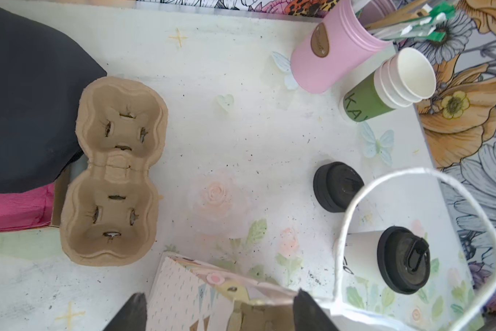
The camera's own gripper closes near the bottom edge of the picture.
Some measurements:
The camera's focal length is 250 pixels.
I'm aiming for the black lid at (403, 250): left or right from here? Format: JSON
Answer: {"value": "right"}
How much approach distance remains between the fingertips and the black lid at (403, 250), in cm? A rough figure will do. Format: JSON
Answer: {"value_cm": 20}
